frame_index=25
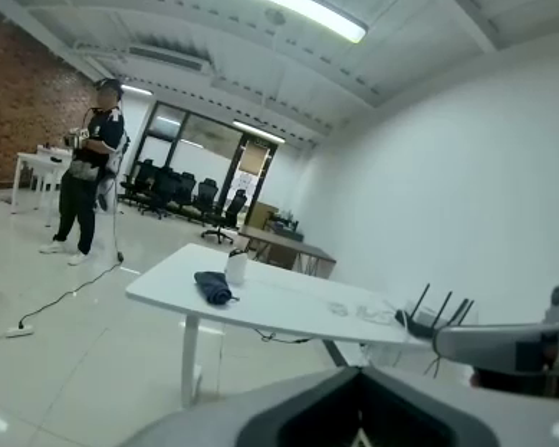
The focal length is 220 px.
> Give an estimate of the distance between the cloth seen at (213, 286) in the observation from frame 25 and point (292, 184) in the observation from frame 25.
14.5 feet
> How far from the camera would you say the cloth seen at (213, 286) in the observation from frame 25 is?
1.9 feet
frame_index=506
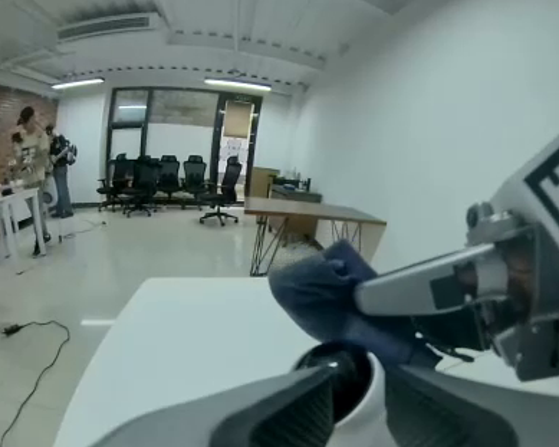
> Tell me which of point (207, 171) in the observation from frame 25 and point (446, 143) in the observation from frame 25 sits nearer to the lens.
Point (446, 143) in the observation from frame 25
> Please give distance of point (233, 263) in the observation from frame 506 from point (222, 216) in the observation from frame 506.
5.8 feet
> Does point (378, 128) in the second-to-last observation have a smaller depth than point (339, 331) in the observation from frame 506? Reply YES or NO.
NO
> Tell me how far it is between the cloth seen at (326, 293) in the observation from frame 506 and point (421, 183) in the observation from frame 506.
4.4 feet
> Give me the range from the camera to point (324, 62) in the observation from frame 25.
7.8 feet
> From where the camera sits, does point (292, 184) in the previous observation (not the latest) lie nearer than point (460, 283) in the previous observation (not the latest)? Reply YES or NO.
NO
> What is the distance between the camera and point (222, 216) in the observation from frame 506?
13.0 feet
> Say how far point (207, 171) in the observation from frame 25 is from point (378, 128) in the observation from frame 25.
11.4 feet
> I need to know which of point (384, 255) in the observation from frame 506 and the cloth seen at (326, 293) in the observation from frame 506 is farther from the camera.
Point (384, 255) in the observation from frame 506
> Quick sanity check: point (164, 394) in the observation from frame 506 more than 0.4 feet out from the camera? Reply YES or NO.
YES
